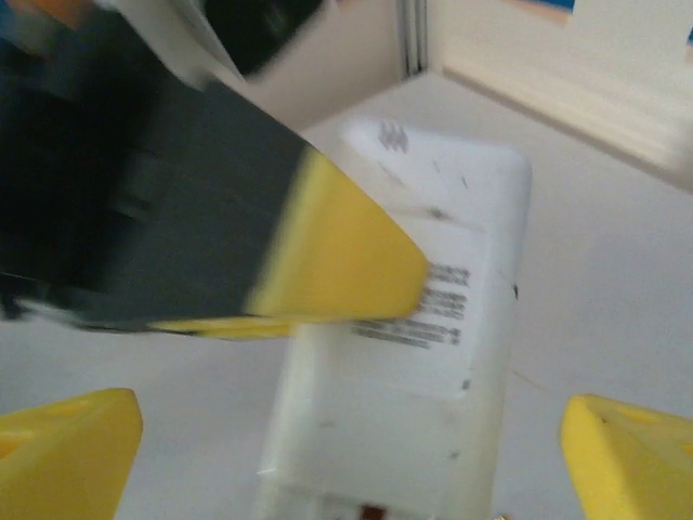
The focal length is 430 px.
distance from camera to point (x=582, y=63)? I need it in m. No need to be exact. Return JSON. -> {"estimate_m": 0.49}
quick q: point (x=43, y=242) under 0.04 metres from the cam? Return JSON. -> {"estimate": false}
